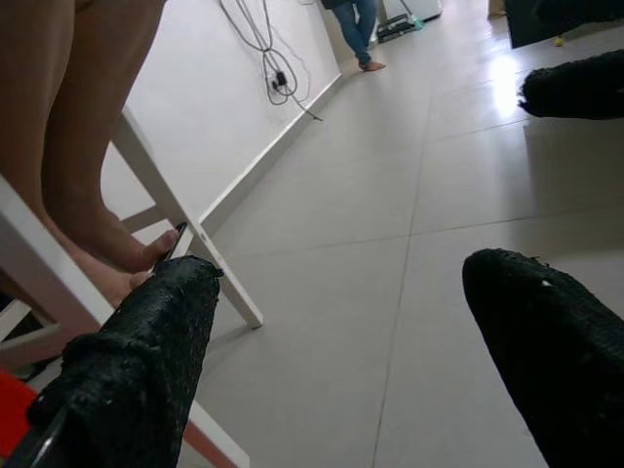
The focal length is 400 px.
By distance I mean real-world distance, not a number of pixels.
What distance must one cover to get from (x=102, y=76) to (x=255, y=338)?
556 millimetres

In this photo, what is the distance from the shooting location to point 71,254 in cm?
51.7

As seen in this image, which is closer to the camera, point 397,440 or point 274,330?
point 397,440

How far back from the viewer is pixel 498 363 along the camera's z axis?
8.7 centimetres

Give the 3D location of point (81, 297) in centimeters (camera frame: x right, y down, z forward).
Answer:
(-24.9, 6.4, 41.9)

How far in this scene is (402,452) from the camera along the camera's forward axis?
55.2cm

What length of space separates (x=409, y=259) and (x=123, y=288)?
22.61 inches

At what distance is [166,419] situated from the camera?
0.07m

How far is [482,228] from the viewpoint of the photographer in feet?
2.87

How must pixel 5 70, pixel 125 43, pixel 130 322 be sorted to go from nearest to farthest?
pixel 130 322
pixel 5 70
pixel 125 43

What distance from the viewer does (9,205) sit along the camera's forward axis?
1.217 feet

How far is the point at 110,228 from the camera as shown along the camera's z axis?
0.62 metres

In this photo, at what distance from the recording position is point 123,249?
628mm

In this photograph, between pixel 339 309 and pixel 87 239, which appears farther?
pixel 339 309

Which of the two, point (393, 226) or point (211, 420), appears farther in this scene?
point (393, 226)

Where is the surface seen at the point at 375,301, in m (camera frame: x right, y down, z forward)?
(0.121, 0.131, 0.808)

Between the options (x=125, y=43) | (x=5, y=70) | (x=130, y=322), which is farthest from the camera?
(x=125, y=43)

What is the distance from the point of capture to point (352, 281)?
0.88 m

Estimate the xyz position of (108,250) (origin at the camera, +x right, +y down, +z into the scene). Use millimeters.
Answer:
(-327, 20, 622)

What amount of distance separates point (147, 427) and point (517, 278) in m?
0.07

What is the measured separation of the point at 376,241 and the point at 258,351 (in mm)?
384

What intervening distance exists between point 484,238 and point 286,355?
1.585 feet

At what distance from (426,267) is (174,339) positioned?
0.81m
